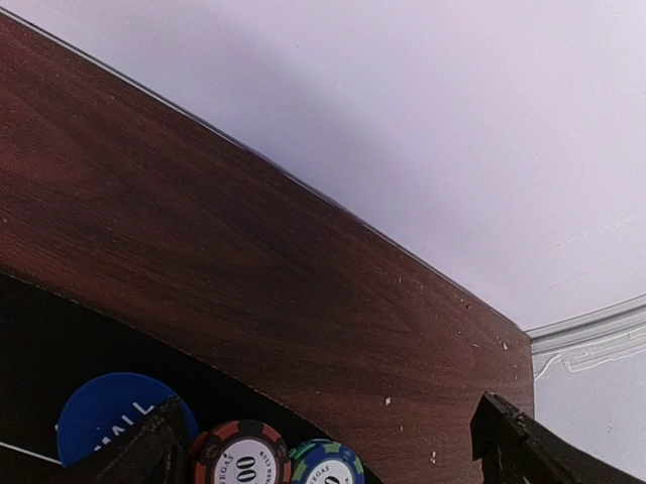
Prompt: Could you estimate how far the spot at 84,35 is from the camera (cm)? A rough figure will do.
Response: 11 cm.

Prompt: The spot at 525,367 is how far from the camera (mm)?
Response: 319 mm.

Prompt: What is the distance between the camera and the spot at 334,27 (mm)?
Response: 118 mm.

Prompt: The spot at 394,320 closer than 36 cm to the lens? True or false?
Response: True.

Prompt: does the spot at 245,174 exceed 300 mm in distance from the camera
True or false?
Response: False.

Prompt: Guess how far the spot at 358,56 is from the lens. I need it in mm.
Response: 128 mm.

